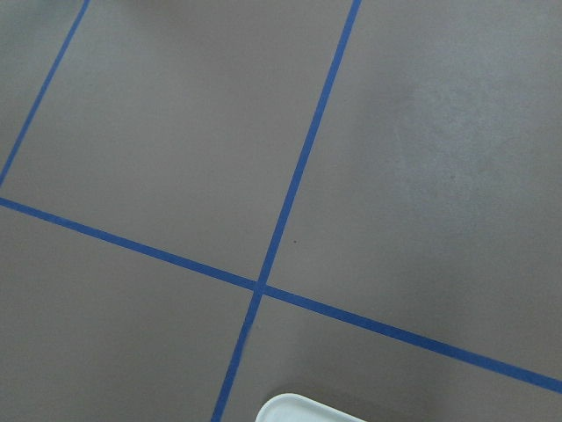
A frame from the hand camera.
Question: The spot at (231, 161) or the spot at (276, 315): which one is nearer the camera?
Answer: the spot at (276, 315)

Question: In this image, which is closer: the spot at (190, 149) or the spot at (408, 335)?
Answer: the spot at (408, 335)

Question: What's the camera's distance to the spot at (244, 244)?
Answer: ~0.442 m

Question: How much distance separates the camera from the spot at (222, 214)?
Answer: ~0.458 m

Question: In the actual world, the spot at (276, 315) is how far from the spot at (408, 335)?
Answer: ~0.129 m

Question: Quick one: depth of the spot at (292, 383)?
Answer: ~0.390 m

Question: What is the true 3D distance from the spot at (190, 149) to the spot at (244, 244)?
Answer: ~0.142 m

